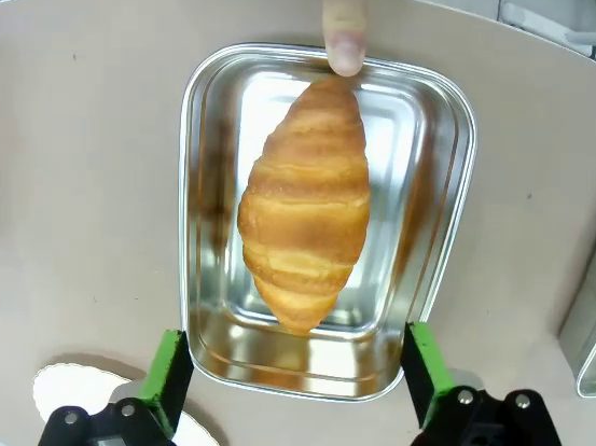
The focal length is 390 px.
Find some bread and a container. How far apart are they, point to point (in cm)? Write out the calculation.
Bread: at (303, 211), depth ~ 18.0 cm
Container: at (418, 119), depth ~ 19.3 cm
Gap in the image plane ~ 8.2 cm
Depth gap = 19.3 - 18.0 = 1.3 cm
Distance = sqrt(gap in the image plane**2 + depth gap**2) = sqrt(8.2**2 + 1.3**2) = 8.3 cm
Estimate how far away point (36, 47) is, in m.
0.202
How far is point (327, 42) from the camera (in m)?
0.136
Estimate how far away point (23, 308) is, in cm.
30.0
